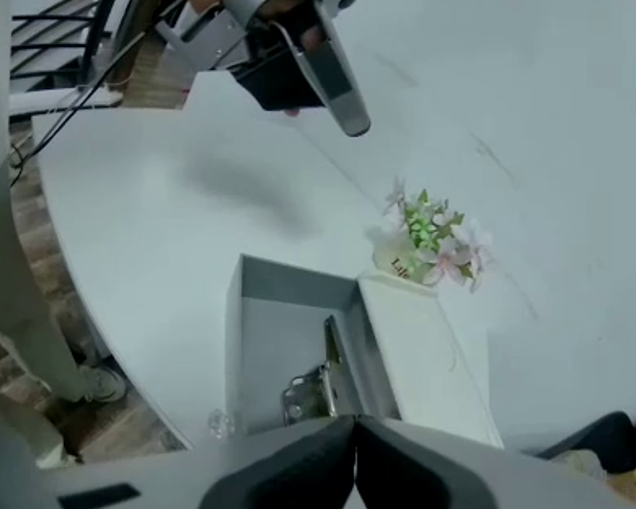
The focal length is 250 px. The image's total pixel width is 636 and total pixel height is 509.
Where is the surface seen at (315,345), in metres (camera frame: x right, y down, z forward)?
(-0.004, 0.091, 0.239)

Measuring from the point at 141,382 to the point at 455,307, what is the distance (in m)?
0.659

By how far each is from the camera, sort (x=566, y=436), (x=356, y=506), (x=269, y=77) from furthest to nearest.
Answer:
(x=566, y=436) → (x=269, y=77) → (x=356, y=506)

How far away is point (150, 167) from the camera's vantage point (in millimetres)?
295

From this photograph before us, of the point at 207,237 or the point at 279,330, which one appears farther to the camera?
the point at 207,237

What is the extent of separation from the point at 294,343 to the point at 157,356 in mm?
120

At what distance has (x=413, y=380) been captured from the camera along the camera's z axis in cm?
18.6

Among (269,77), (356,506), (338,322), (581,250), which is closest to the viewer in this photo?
(356,506)

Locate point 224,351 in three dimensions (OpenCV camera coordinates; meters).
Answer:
(-0.081, 0.079, 0.194)

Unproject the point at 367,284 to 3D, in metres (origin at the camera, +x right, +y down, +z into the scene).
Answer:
(0.050, 0.030, 0.243)

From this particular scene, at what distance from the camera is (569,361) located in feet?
1.413

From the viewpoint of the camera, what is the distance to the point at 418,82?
1.689 ft

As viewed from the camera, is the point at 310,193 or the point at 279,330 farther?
the point at 310,193

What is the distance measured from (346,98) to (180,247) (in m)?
0.203

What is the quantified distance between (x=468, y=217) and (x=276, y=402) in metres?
0.569

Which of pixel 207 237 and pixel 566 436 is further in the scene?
pixel 566 436

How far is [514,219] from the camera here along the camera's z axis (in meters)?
0.470

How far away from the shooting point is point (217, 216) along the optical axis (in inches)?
11.90

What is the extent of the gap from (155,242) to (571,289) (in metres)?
0.804

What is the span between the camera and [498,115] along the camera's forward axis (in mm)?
439

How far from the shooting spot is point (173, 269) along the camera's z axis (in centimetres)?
22.1

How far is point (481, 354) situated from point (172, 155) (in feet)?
2.323

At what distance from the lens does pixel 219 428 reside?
0.140 meters
